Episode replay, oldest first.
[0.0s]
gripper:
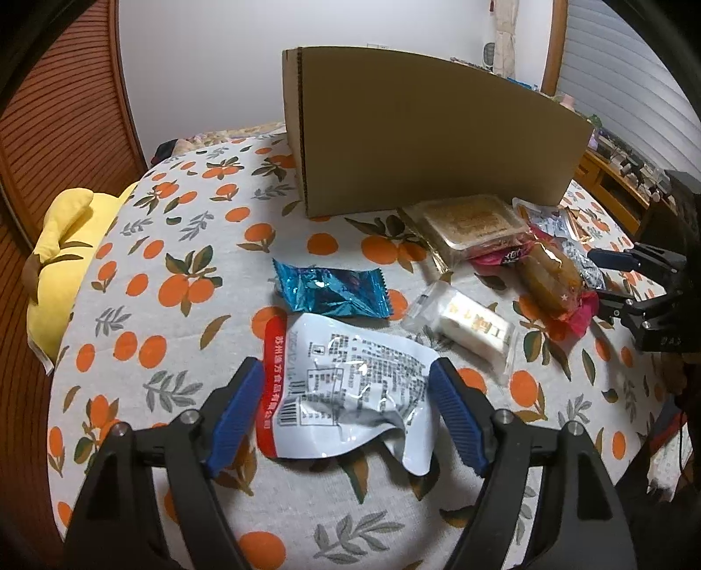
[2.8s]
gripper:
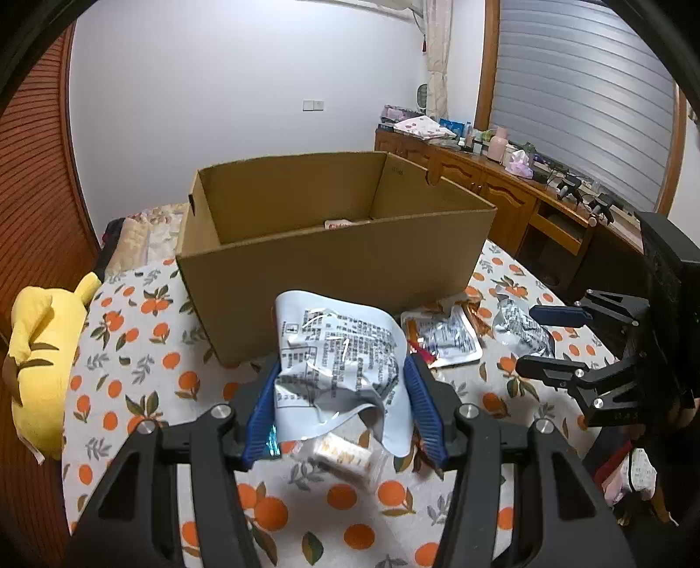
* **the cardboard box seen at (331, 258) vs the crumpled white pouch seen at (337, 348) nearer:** crumpled white pouch
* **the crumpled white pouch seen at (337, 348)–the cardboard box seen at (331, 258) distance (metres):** 0.107
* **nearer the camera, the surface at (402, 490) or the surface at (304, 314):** surface at (304, 314)
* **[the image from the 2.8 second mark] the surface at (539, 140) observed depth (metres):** 1.246
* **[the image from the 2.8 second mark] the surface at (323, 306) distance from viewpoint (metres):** 0.116
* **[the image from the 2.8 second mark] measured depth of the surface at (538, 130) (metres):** 1.217
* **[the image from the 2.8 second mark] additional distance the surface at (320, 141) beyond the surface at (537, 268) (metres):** 0.574
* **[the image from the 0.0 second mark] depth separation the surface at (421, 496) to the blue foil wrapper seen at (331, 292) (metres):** 0.047
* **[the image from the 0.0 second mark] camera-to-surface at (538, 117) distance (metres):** 0.148
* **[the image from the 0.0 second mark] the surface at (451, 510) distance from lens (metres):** 0.082
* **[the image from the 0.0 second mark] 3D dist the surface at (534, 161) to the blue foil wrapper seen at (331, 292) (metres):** 0.230
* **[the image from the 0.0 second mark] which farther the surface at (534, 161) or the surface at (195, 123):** surface at (195, 123)
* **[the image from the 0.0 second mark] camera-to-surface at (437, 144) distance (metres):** 0.163
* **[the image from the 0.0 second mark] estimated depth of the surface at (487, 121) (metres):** 0.150
